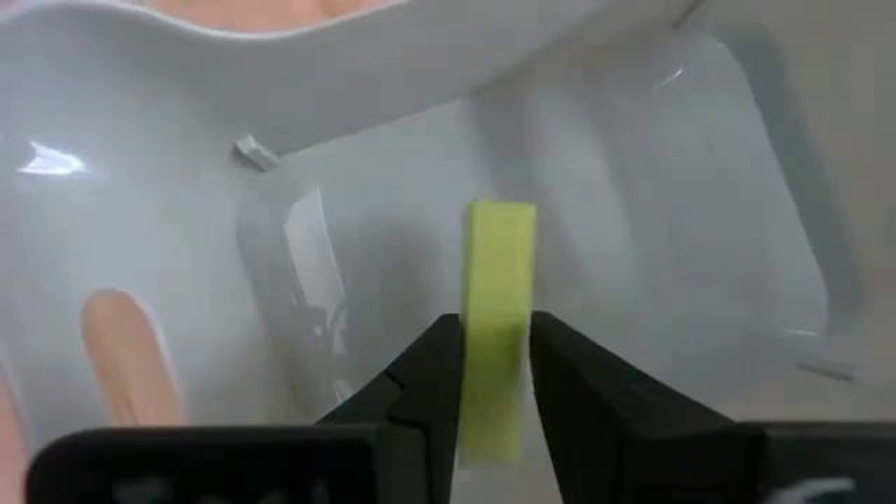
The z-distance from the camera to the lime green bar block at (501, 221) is 10.2 centimetres.
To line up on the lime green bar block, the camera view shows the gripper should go up.
